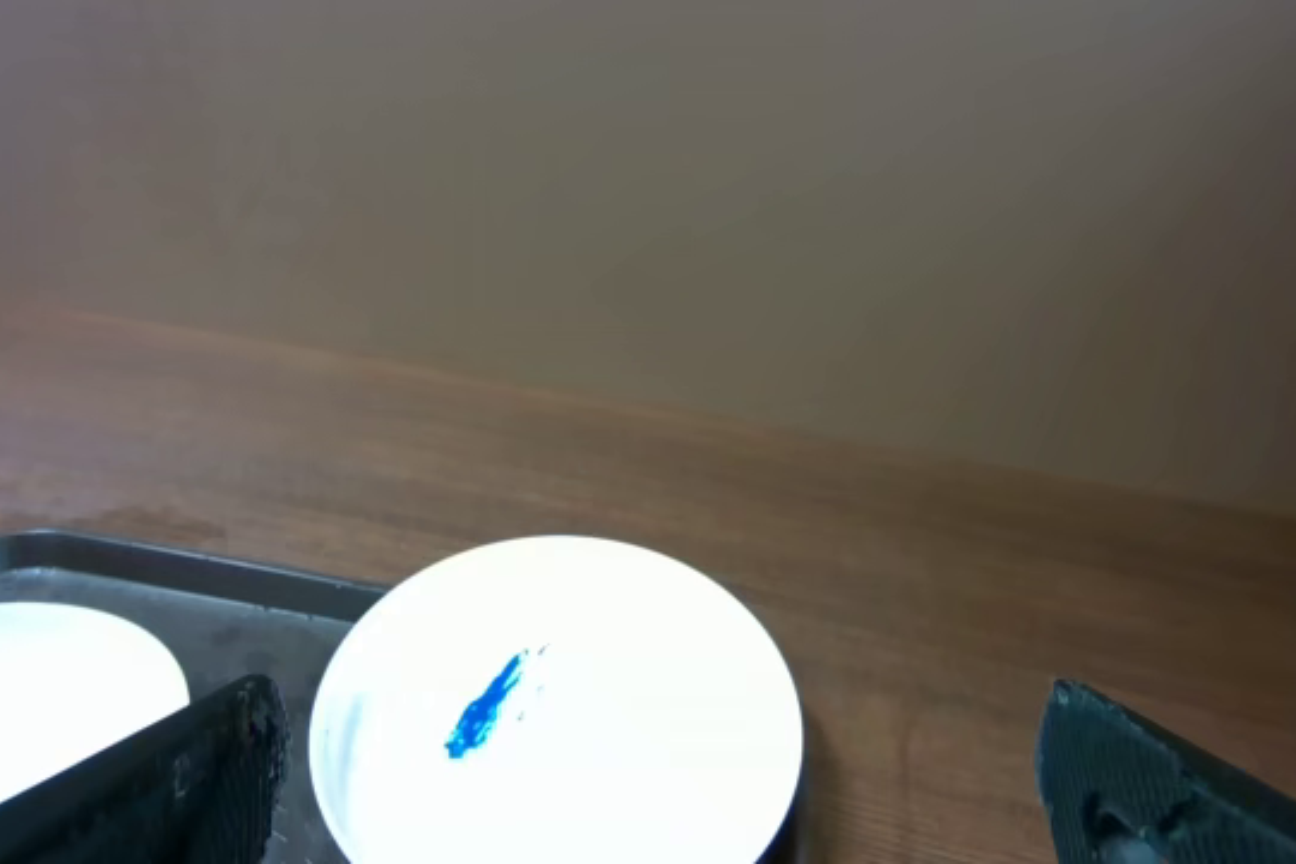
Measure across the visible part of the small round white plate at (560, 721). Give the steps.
Actual size ≈ 18.3 cm
Opposite edges: (315, 700), (797, 700)
Apparent size = 797 - 315 = 482 px
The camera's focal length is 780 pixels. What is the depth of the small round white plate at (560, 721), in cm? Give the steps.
Distance from the camera = focal length · actual size / apparent size = 780 · 18.3 / 482 = 29.6 cm
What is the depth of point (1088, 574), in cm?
48.3
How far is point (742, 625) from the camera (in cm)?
33.6
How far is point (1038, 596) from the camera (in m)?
0.46
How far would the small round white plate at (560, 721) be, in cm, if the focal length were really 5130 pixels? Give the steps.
Distance from the camera = focal length · actual size / apparent size = 5130 · 18.3 / 482 = 194.8 cm
